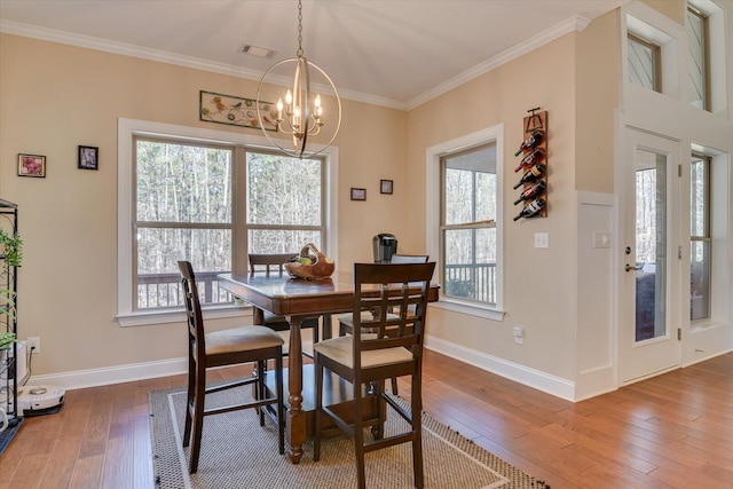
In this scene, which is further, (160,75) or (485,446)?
(160,75)

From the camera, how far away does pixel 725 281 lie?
4.02 meters

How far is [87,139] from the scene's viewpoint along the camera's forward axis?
10.1 feet

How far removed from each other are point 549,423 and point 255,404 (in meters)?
1.78

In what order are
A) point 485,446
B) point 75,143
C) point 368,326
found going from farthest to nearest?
point 75,143
point 485,446
point 368,326

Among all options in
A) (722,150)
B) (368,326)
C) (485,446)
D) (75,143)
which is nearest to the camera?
(368,326)

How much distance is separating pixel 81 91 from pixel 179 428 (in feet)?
8.64

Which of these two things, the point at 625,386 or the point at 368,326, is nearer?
the point at 368,326

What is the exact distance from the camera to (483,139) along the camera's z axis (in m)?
3.57

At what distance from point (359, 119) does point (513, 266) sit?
2.25 m

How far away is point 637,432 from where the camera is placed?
2348mm

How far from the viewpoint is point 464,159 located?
399 centimetres

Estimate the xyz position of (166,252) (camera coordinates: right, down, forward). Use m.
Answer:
(-1.74, 0.07, 3.46)

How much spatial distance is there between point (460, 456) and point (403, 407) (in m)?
0.68

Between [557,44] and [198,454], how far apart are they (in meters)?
3.52

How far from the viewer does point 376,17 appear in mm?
2814

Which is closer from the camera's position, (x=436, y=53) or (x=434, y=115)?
(x=436, y=53)

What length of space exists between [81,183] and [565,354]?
3.87 meters

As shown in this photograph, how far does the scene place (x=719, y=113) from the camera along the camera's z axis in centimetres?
399

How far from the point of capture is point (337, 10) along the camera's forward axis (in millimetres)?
2729

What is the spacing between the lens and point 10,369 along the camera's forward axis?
2.47 metres

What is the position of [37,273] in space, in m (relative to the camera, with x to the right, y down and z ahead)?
(-2.44, 0.21, 2.93)

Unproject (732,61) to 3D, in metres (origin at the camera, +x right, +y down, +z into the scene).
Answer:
(3.76, -1.88, 4.07)
